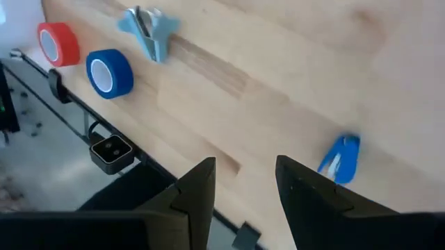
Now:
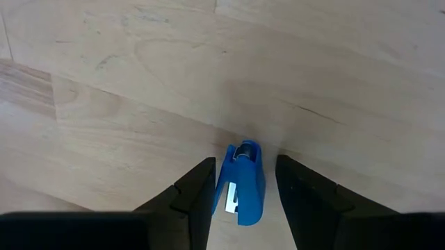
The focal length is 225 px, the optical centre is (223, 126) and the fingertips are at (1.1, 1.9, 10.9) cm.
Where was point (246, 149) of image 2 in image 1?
[353, 139]
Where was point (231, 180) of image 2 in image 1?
[338, 153]
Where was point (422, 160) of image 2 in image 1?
out of view
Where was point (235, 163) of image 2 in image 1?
[344, 146]
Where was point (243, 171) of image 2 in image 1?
[348, 150]
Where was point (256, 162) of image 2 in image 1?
[359, 145]
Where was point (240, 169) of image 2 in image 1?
[347, 149]
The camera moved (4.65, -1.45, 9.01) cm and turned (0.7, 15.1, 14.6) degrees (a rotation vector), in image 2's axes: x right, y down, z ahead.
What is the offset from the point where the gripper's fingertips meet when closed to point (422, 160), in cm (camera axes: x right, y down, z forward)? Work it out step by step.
In image 1: out of view, so can't triangulate
Depth by eye ≈ 9.2 cm
Right of the camera = (x - centre x) * depth / focal length = (422 - 223) * 9.2 / 225 = 8.1 cm
Down from the camera = (y - centre y) * depth / focal length = (160 - 126) * 9.2 / 225 = 1.4 cm
From the fingertips = (right, down, depth) - fingertips = (8.1, 1.4, 9.2) - (1.1, 1.9, 10.9) = (7.0, -0.5, -1.7) cm
Between the fingers? no
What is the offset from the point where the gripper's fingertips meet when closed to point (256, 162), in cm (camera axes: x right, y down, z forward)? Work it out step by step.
In image 1: (359, 145)
Lens distortion: too large to triangulate
Depth by eye ≈ 9.5 cm
Right of the camera = (x - centre x) * depth / focal length = (256 - 223) * 9.5 / 225 = 1.4 cm
Down from the camera = (y - centre y) * depth / focal length = (162 - 126) * 9.5 / 225 = 1.5 cm
From the fingertips = (right, down, depth) - fingertips = (1.4, 1.5, 9.5) - (1.1, 1.9, 10.9) = (0.3, -0.4, -1.4) cm
Between the fingers? yes
